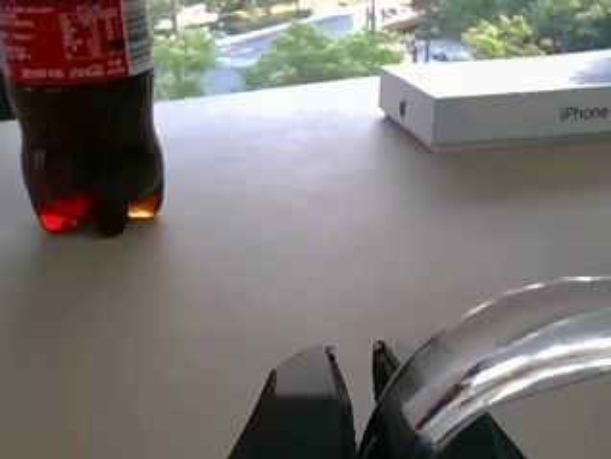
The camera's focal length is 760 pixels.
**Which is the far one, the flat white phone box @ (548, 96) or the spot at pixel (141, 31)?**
the flat white phone box @ (548, 96)

